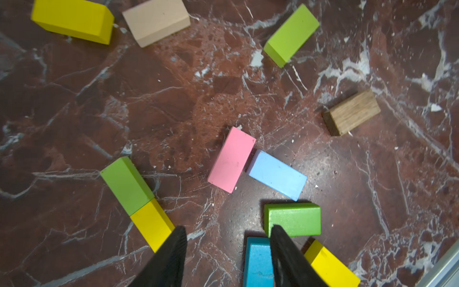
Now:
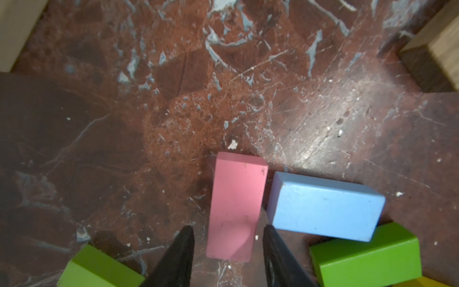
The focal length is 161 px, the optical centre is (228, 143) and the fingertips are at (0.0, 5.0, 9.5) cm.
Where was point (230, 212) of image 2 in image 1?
[230, 158]
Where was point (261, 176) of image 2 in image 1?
[251, 143]
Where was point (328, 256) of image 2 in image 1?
[274, 206]
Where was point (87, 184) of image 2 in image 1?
[149, 118]
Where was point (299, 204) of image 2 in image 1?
[266, 165]
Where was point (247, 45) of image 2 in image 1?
[259, 84]
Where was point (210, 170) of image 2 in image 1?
[223, 136]
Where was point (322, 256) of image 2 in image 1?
[271, 206]
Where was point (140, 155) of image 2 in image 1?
[189, 114]
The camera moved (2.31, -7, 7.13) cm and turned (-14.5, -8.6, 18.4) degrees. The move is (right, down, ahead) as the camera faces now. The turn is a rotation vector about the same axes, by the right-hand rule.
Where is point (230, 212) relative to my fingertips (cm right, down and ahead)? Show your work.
Match in image 1: (230, 158)
Lens distortion: small
With the camera's turn undone = (230, 158) rotated by (14.5, 8.6, -18.4) degrees = (252, 112)
Disparity in y = 112 - 212 = -100 px
Pixels from centre = 112 - 143 = -31 px
Depth = (focal length * move down - pixels from centre * move ahead) / disparity = (161 * (-7) - (-31) * 7.13) / (-100) = (-1127 - (-221.03)) / (-100) = -905.97 / (-100) = 9.1 cm
Right of the camera: about 0.1 cm
Down from the camera: about 3.7 cm
From the fingertips = (right, down, depth) - fingertips = (0.1, 3.7, 9.1) - (0.0, 5.0, 9.5) = (0.1, -1.3, -0.4) cm
Would closing now pinch that exact spot? maybe
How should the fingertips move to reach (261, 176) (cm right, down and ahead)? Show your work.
Match in image 1: (251, 143)
Lens distortion: small
With the camera's turn undone = (251, 143) rotated by (14.5, 8.6, -18.4) degrees = (269, 89)
Disparity in y = 89 - 176 = -87 px
Pixels from centre = 89 - 143 = -54 px
Depth = (focal length * move down - pixels from centre * move ahead) / disparity = (161 * (-7) - (-54) * 7.13) / (-87) = (-1127 - (-385.02)) / (-87) = -741.98 / (-87) = 8.5 cm
Right of the camera = (x - centre x) * depth / focal length = (261 - 228) * 8.5 / 161 = 1.7 cm
Down from the camera = (y - centre y) * depth / focal length = (176 - 143) * 8.5 / 161 = 1.7 cm
From the fingertips = (right, down, depth) - fingertips = (1.7, 1.7, 8.5) - (0.0, 5.0, 9.5) = (1.7, -3.3, -1.0) cm
Would closing now pinch that exact spot? no
